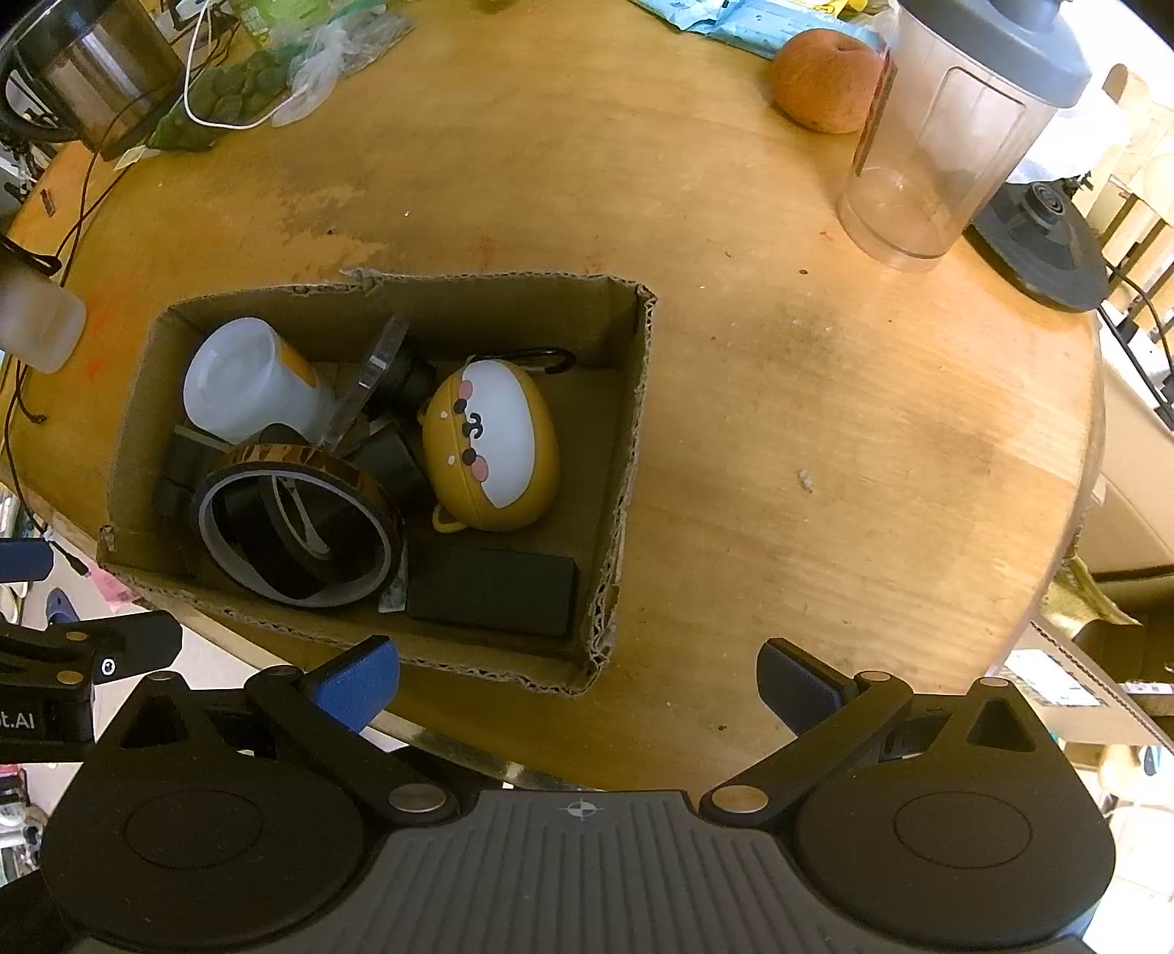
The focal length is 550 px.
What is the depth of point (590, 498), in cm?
23.6
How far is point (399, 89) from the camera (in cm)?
32.0
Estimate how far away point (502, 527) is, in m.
0.211
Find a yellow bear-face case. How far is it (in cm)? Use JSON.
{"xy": [491, 455], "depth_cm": 19.8}
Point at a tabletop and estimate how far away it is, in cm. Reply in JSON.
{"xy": [844, 441], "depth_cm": 23.7}
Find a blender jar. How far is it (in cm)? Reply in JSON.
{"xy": [947, 140], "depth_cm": 15.8}
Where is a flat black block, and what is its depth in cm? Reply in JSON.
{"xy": [491, 590], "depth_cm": 21.9}
